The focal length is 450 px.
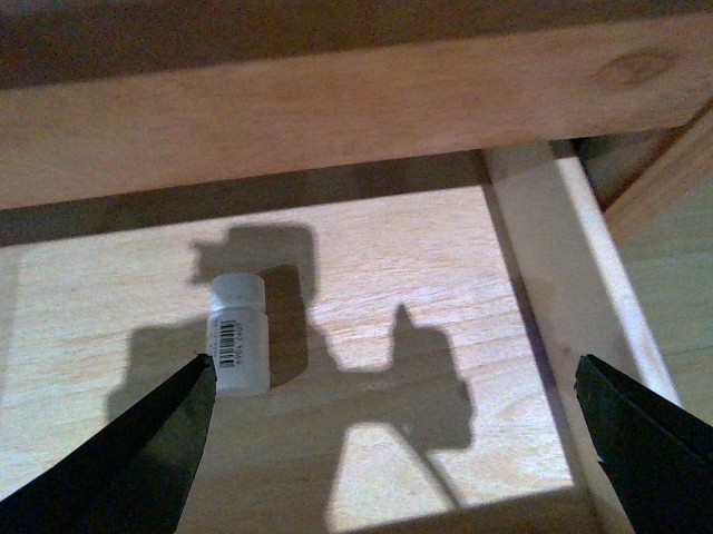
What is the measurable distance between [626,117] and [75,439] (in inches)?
10.62

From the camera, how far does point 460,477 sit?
0.691 feet

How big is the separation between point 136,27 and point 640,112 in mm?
146

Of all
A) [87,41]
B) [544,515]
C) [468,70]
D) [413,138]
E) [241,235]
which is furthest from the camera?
[241,235]

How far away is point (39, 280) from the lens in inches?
9.46

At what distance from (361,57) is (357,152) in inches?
1.46

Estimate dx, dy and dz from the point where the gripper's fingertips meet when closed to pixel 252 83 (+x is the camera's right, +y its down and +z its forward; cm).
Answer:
(-3.3, -6.8, 0.5)

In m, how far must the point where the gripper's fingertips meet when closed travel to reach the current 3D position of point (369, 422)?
0.130

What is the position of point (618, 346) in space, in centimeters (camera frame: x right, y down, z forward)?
(10.1, 2.9, 16.9)

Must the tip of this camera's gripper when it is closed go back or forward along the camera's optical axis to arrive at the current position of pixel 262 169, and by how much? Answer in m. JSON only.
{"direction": "forward", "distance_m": 0.037}

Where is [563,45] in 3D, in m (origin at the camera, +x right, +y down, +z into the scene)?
(0.052, -0.057, 0.110)

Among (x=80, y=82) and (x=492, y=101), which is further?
(x=492, y=101)

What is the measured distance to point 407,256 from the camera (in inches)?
9.91

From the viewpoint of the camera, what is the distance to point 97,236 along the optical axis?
250 millimetres

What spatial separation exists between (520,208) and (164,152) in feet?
0.589

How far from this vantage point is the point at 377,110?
121 mm

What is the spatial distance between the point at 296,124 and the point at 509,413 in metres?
0.177

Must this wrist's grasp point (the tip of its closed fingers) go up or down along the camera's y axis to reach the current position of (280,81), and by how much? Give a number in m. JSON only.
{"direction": "up", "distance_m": 0.068}

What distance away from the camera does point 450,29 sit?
3.96 inches

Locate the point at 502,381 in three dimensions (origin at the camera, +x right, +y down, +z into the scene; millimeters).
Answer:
(75, 56, 228)

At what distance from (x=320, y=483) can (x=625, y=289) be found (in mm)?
158

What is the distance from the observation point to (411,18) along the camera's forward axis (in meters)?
0.097

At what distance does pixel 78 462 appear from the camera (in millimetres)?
66

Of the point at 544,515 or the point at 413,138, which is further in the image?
the point at 544,515

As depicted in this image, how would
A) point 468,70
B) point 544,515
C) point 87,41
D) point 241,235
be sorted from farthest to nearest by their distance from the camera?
point 241,235
point 544,515
point 468,70
point 87,41

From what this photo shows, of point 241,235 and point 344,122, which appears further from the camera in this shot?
point 241,235

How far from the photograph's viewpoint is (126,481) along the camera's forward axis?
0.221ft
